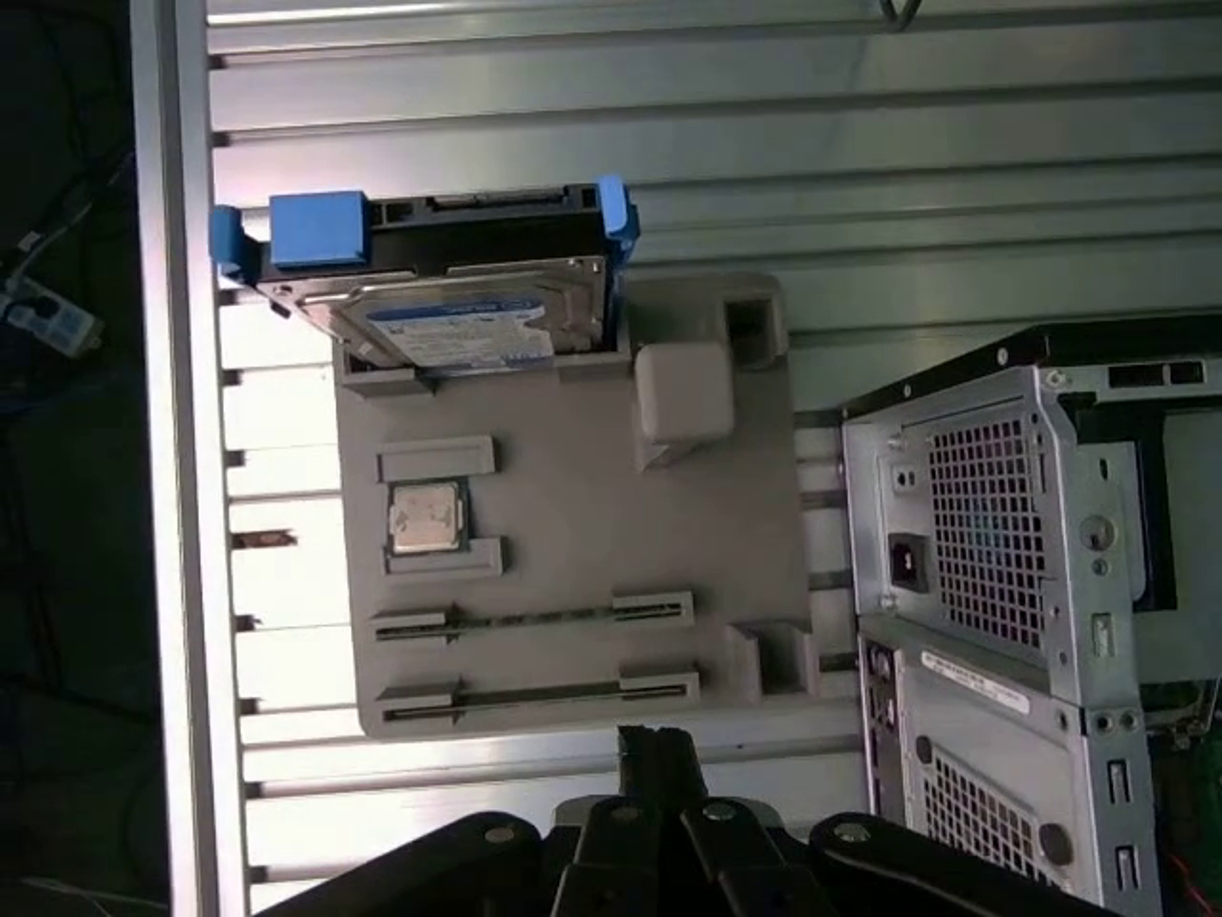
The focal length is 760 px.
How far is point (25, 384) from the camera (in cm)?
115.7
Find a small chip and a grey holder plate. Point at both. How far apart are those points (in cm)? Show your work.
Small chip: pixel (422, 516), depth ~ 34.9 cm
Grey holder plate: pixel (571, 553), depth ~ 35.9 cm
Difference across the image ~ 7.1 cm
Depth difference = 35.9 - 34.9 = 1.0 cm
Straight-line distance = sqrt(difference across the image**2 + depth difference**2) = sqrt(7.1**2 + 1.0**2) = 7.2 cm
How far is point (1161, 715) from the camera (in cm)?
34.6
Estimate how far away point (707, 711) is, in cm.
36.6
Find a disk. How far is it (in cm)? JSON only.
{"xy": [466, 323], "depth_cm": 26.8}
